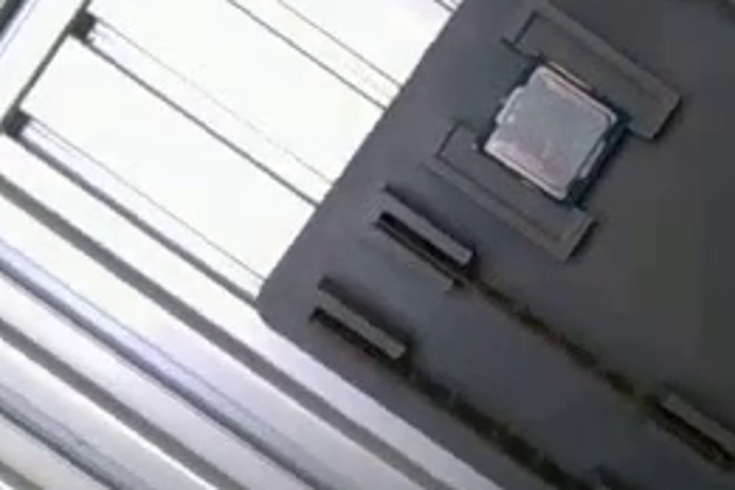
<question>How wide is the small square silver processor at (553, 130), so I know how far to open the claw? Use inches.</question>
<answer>Around 1.3 in, I'd say.</answer>
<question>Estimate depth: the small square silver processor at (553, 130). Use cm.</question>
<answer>It's roughly 34.7 cm from the lens.</answer>
